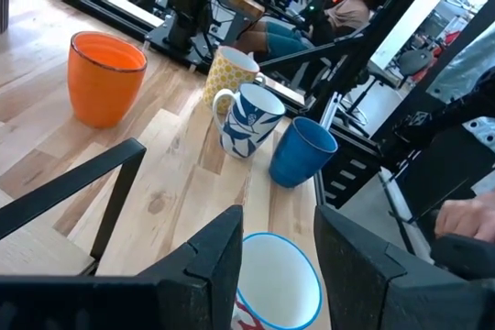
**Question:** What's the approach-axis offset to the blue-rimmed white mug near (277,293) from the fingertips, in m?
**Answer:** 0.090 metres

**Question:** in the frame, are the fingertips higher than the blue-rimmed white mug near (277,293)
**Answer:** yes

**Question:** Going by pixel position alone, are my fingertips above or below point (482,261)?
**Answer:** above

